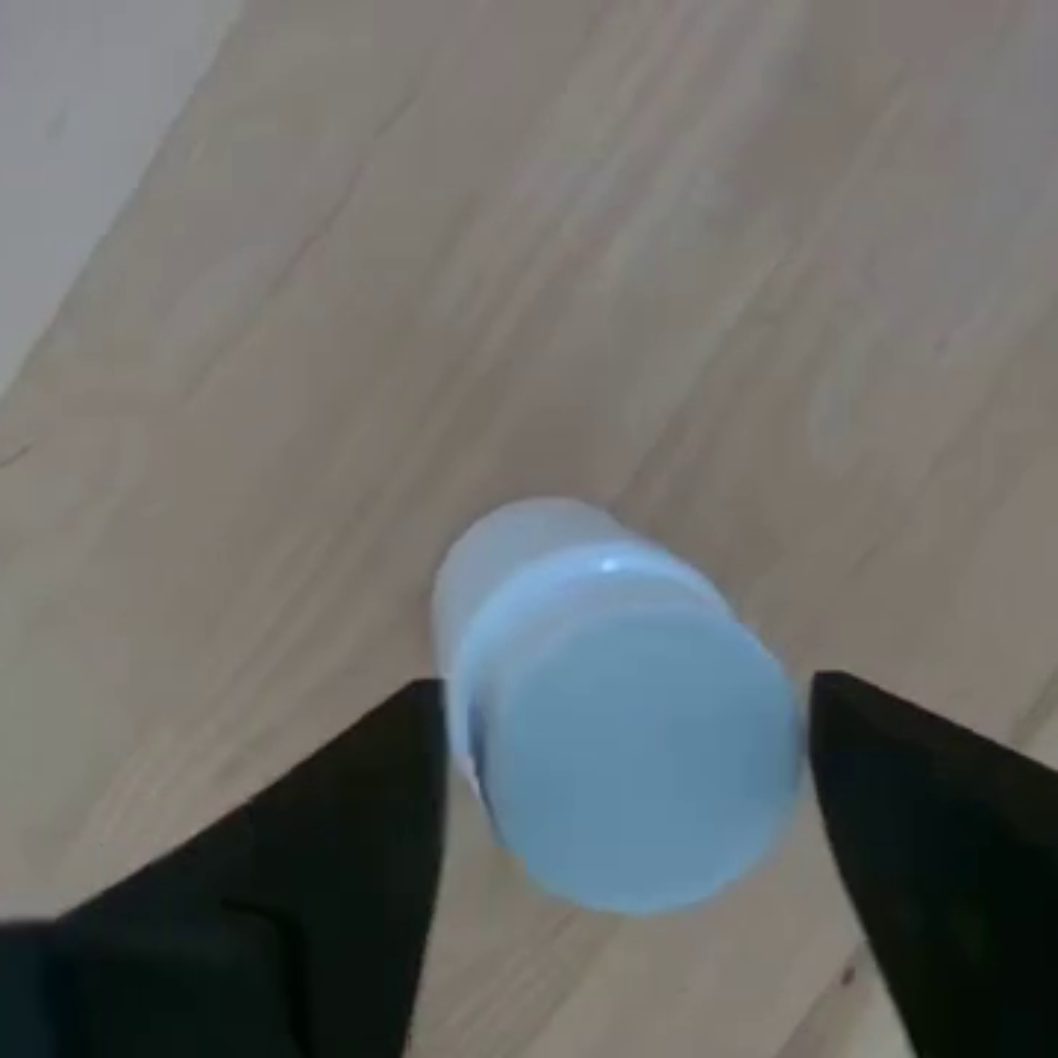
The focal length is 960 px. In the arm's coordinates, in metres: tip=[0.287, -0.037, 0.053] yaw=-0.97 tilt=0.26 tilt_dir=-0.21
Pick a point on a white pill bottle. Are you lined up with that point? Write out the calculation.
White pill bottle: at (615, 724)
Going straight down, the gripper lands at: (622, 704)
Gap right in the picture ~ -0.004 m
Gap up in the picture ~ 0.003 m
Picture right, in the arm's axes = (cos(yaw), sin(yaw)) = (cos(-0.97), sin(-0.97)) = (0.565, -0.825)
Picture up, in the arm's axes = (-sin(yaw), cos(yaw)) = (0.825, 0.565)
Move = gap right * picture right + gap up * picture up = -0.004 * (0.565, -0.825) + 0.003 * (0.825, 0.565) = (0.000, 0.005) m
Target = tip + move = (0.287, -0.037) + (0.000, 0.005) = (0.287, -0.032) m
Length of the move = sqrt(0.000**2 + 0.005**2) = 0.005 m
Lined up (within 0.02 m)? 0.005 < 0.02, so yes
